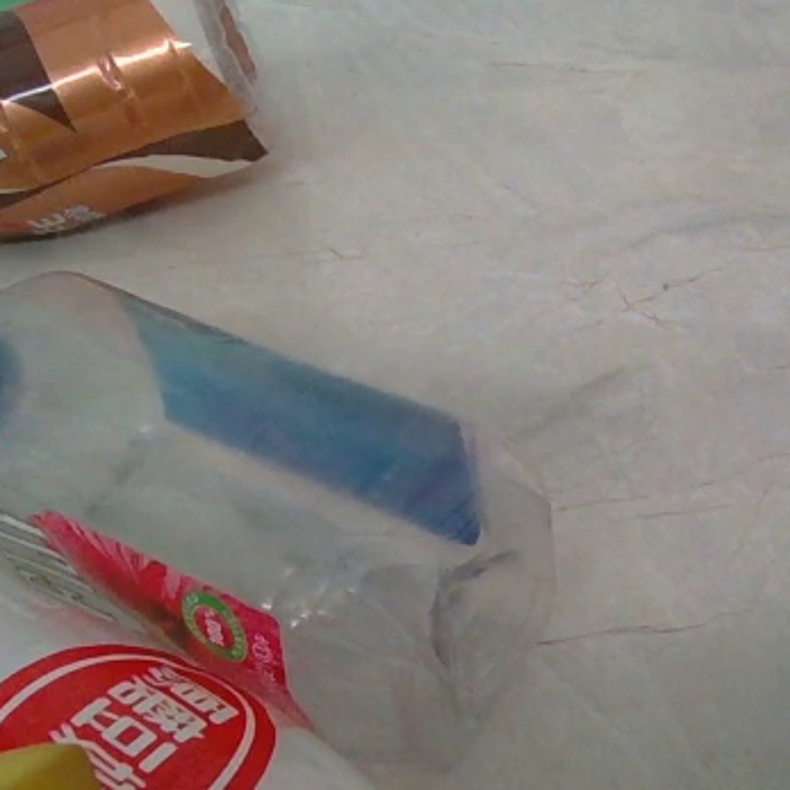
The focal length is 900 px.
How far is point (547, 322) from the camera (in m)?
0.232
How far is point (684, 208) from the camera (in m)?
0.256
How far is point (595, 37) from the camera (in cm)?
32.4
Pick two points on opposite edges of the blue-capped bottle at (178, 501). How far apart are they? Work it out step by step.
Actual size ≈ 5.5 cm
Edge pixels: (117, 618), (261, 346)
Apparent size = √((261 − 117)² + (618 − 346)²) = 308 px
